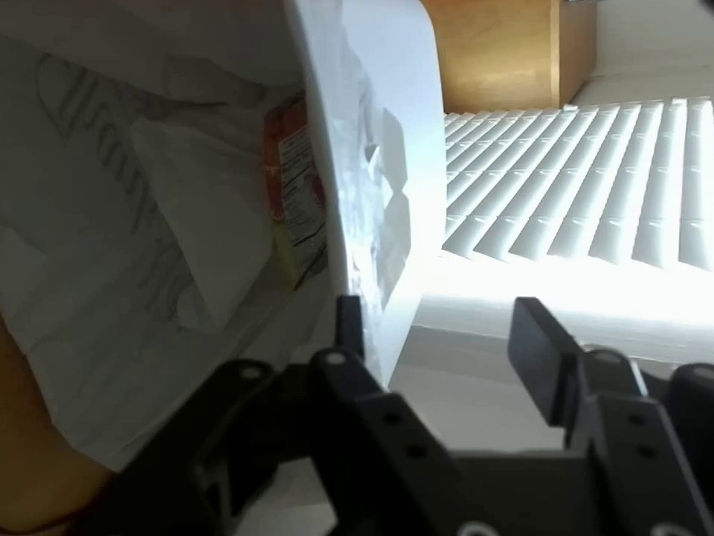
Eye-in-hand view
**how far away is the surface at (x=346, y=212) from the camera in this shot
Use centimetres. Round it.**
19 cm

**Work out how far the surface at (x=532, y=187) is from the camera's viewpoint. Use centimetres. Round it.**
81 cm

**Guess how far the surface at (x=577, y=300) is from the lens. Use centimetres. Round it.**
56 cm

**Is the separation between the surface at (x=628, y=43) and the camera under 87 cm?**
No

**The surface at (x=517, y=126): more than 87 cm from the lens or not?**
Yes

